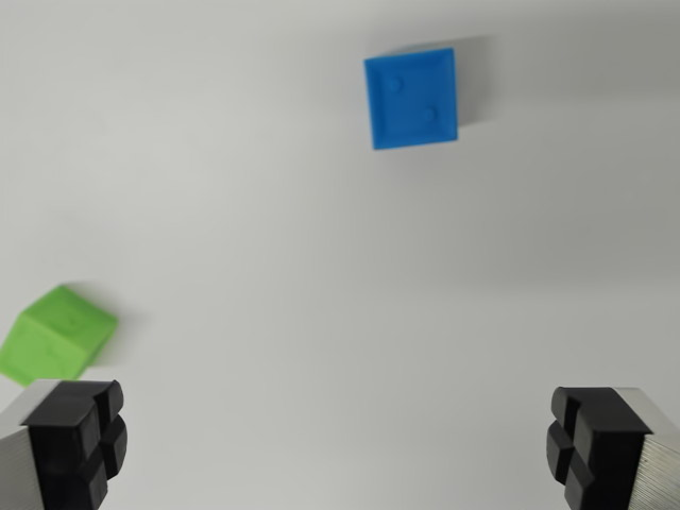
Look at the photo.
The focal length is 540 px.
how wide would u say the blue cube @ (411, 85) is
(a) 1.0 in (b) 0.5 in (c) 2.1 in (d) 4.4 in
(c)
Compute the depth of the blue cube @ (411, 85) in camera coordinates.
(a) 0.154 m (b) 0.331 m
(b)
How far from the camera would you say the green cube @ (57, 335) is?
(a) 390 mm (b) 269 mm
(a)
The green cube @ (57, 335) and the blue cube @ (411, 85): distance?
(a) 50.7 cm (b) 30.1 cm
(b)
